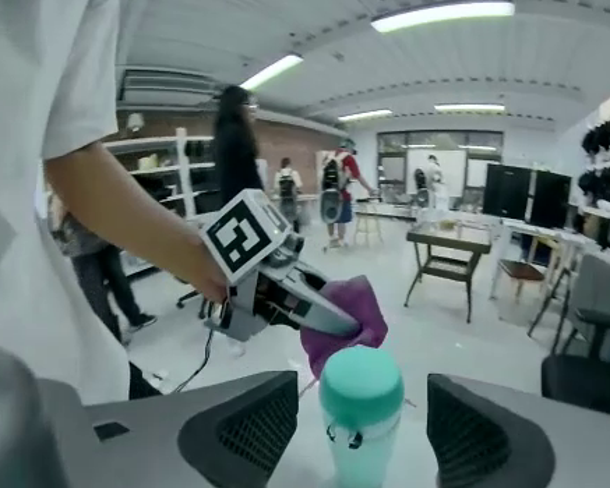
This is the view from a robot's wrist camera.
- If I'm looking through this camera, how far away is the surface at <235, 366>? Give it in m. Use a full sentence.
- The surface at <235, 366> is at a depth of 1.25 meters.
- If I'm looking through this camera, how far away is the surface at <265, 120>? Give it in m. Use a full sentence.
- The surface at <265, 120> is at a depth of 4.68 meters.
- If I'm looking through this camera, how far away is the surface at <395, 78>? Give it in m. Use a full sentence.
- The surface at <395, 78> is at a depth of 3.04 meters.
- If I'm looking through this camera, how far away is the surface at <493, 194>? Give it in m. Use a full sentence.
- The surface at <493, 194> is at a depth of 1.36 meters.
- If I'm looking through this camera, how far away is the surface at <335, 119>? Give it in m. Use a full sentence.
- The surface at <335, 119> is at a depth of 5.49 meters.
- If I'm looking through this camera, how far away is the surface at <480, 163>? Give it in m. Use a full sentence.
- The surface at <480, 163> is at a depth of 3.99 meters.
